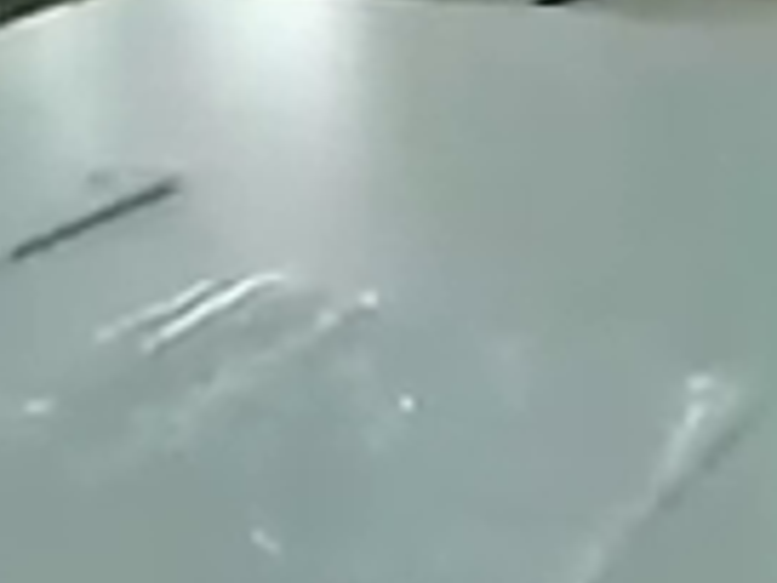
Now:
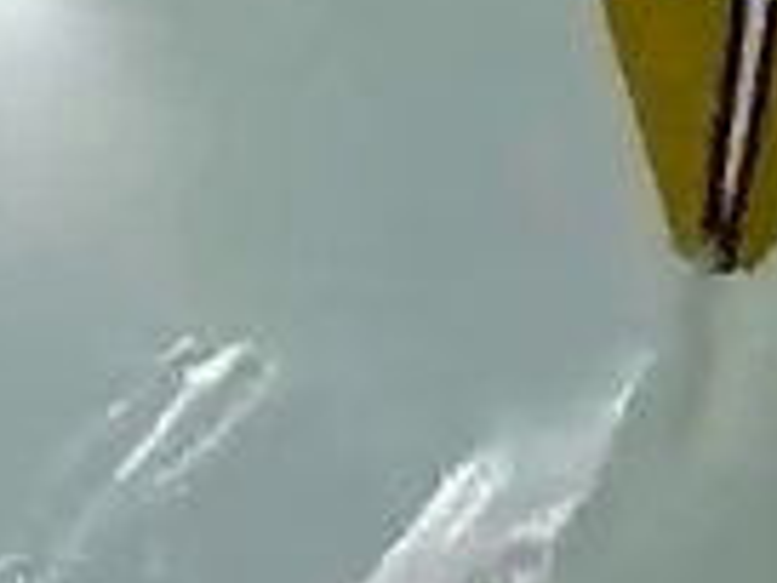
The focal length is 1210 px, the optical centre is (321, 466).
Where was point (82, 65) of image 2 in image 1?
[393, 163]
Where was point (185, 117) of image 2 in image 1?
[478, 243]
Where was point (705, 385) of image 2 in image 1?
out of view
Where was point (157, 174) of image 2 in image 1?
[440, 283]
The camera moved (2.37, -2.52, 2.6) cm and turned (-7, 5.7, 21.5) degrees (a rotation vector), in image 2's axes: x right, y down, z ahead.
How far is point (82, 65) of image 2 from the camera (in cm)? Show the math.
In image 1: (393, 163)
Lens distortion: too large to triangulate
Estimated depth ≈ 58.4 cm
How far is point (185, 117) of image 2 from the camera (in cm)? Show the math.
In image 1: (478, 243)
Lens distortion: too large to triangulate
Estimated depth ≈ 49.5 cm
